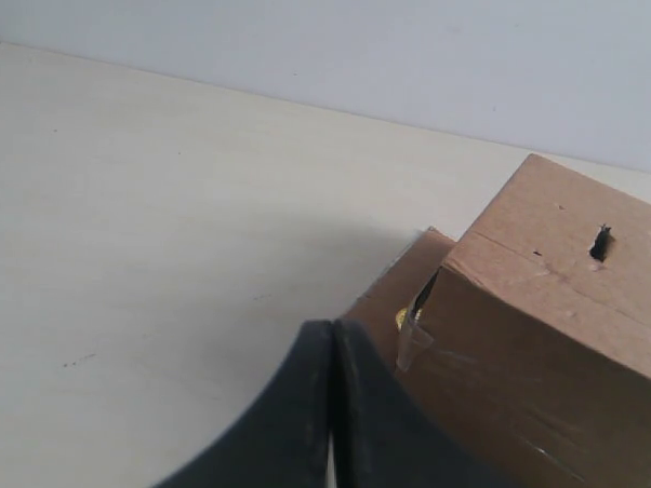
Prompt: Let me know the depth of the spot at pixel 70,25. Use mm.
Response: 615

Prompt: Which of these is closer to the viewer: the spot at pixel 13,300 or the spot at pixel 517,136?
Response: spot at pixel 13,300

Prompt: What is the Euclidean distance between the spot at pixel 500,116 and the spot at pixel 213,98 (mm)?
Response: 358

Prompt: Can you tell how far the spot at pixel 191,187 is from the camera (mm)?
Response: 475

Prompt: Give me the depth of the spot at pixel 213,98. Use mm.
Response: 626

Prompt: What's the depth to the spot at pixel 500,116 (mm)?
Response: 671

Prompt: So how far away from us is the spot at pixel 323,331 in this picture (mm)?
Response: 110

